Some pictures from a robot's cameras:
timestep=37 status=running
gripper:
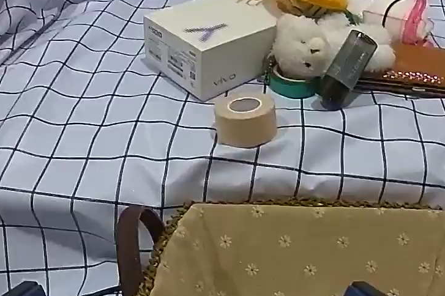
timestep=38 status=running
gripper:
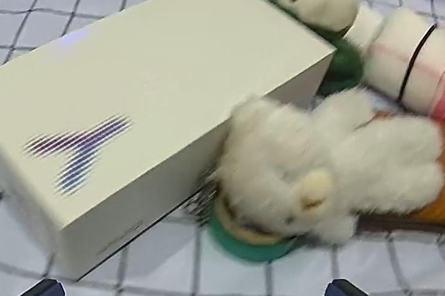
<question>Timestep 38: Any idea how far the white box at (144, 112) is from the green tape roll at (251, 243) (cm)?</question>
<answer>I get 7.7 cm.</answer>
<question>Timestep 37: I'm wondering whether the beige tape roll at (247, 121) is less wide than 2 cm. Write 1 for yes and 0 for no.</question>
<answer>0</answer>
